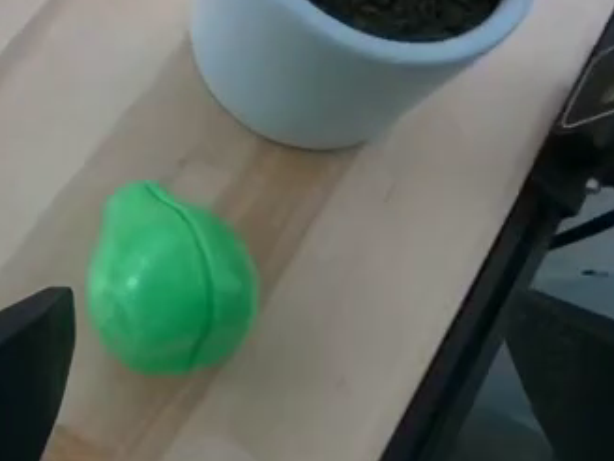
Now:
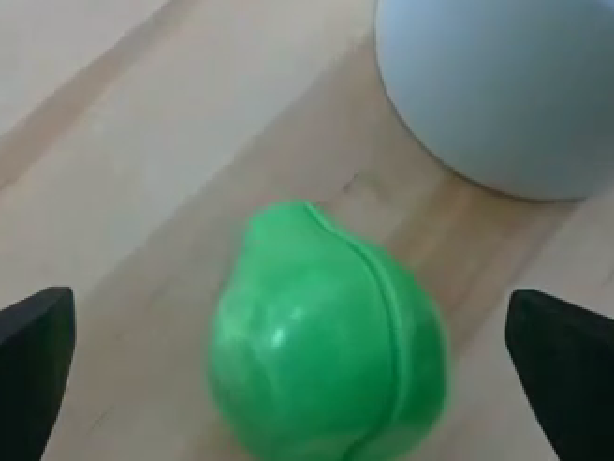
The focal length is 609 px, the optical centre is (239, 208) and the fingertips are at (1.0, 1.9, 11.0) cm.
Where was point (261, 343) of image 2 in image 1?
[119, 288]
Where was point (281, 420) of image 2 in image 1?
[141, 338]
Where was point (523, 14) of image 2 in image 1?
[268, 35]
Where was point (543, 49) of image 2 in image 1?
[287, 56]
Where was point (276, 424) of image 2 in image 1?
[138, 342]
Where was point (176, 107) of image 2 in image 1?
[40, 118]
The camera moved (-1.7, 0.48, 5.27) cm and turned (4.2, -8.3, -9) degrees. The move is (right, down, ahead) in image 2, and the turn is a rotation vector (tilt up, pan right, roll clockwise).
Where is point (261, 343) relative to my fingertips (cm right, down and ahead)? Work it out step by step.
Match in image 1: (119, 288)
Lens distortion: small
Corrected for the turn = (119, 288) rotated by (-4.2, 8.3, 9) degrees = (193, 319)
Disparity in x = 193 - 261 = -68 px
Pixels from centre = 193 - 239 = -46 px
Depth = (focal length × move right - pixels from centre × move ahead) / disparity = (609 × (-1.7) - (-46) × 5.27) / (-68) = (-1035.3 - (-242.42)) / (-68) = -792.88 / (-68) = 11.7 cm
Right of the camera = (x - centre x) × depth / focal length = (261 - 239) × 11.7 / 609 = 0.4 cm
Down from the camera = (y - centre y) × depth / focal length = (343 - 208) × 11.7 / 609 = 2.6 cm
Offset = (right, down, depth) - fingertips = (0.4, 2.6, 11.7) - (1.0, 1.9, 11.0) = (-0.6, 0.7, 0.7) cm
Would closing now pinch that exact spot? yes
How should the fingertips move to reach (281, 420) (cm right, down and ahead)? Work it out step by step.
Match in image 1: (141, 338)
Lens distortion: small
Corrected for the turn = (141, 338) rotated by (-4.2, 8.3, 9) degrees = (206, 373)
Disparity in x = 206 - 281 = -75 px
Pixels from centre = 206 - 239 = -33 px
Depth = (focal length × move right - pixels from centre × move ahead) / disparity = (609 × (-1.7) - (-33) × 5.27) / (-75) = (-1035.3 - (-173.91)) / (-75) = -861.39 / (-75) = 11.5 cm
Right of the camera = (x - centre x) × depth / focal length = (281 - 239) × 11.5 / 609 = 0.8 cm
Down from the camera = (y - centre y) × depth / focal length = (420 - 208) × 11.5 / 609 = 4.0 cm
Offset = (right, down, depth) - fingertips = (0.8, 4.0, 11.5) - (1.0, 1.9, 11.0) = (-0.2, 2.1, 0.5) cm
Would closing now pinch that exact spot? no
